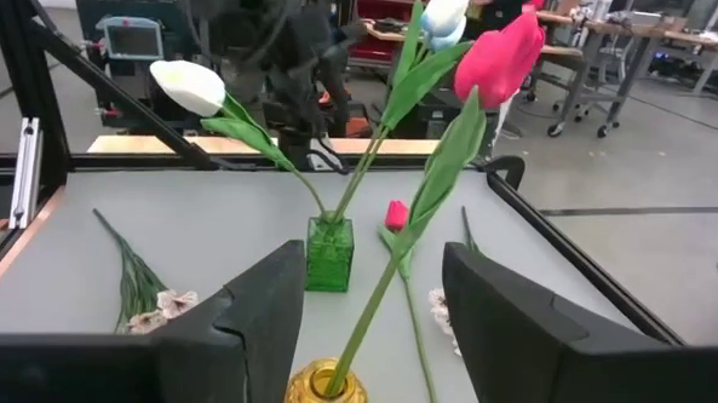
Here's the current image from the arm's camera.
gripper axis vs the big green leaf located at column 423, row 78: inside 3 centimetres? no
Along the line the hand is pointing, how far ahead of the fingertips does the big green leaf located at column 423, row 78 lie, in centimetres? ~28.6 centimetres
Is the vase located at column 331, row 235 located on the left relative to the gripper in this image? yes
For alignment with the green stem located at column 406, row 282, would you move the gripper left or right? right
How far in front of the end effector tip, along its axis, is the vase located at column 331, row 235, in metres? ~0.287 metres
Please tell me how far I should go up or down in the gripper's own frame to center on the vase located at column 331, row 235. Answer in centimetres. down by 14.5 centimetres
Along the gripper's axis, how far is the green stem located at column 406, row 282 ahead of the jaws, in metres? ~0.309 metres
